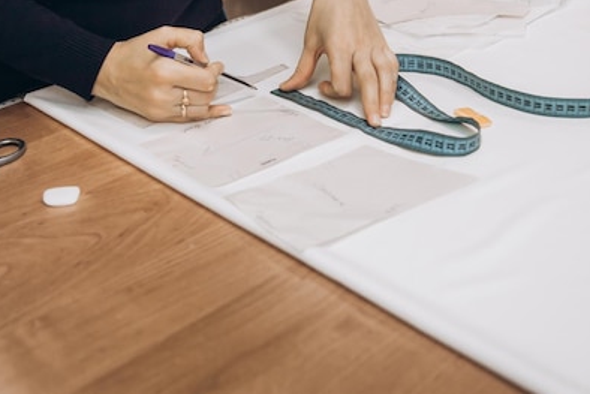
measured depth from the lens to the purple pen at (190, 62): 4.9 feet
